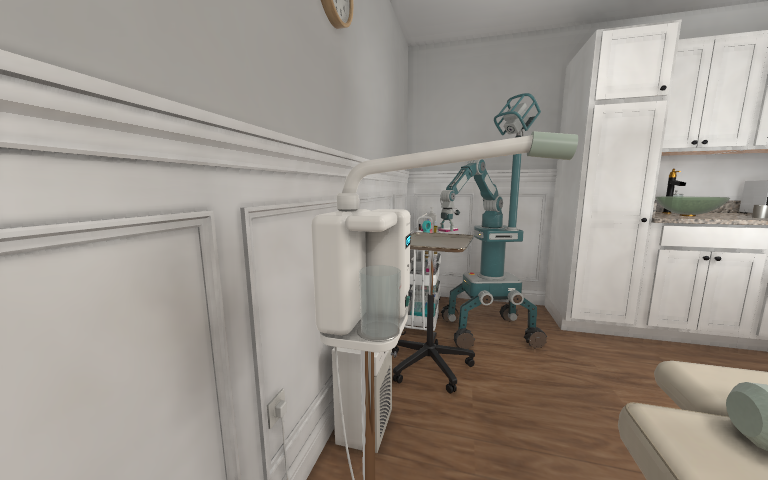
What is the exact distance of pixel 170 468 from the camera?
2.011 ft

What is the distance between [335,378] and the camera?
125.0 cm

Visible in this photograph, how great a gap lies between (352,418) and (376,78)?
189.3cm

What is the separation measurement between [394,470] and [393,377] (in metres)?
0.548

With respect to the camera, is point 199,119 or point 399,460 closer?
point 199,119

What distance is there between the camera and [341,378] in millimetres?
1242

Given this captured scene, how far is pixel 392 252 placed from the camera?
0.656 metres

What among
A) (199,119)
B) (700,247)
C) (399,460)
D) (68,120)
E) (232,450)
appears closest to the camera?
(68,120)

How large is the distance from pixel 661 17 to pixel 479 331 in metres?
2.824

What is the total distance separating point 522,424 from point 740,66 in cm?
274.9

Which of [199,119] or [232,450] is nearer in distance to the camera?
[199,119]

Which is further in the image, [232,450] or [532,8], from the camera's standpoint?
[532,8]

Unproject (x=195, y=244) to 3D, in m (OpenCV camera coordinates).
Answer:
(-0.413, 0.010, 0.649)

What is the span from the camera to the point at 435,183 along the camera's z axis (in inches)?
116.07

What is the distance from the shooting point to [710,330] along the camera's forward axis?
2.029 meters

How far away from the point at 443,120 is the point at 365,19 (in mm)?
1369

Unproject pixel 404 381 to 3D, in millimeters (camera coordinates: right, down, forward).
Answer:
(121, 833, 1745)

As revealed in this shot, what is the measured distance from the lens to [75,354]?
453 millimetres

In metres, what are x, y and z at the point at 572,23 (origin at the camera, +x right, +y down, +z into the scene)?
(1.539, -1.767, 2.420)

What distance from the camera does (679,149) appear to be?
2.164m

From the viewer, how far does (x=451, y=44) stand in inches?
106.66

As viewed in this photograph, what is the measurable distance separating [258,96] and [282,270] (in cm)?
52.1

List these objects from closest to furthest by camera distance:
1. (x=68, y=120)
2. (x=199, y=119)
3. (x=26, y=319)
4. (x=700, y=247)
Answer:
(x=26, y=319), (x=68, y=120), (x=199, y=119), (x=700, y=247)
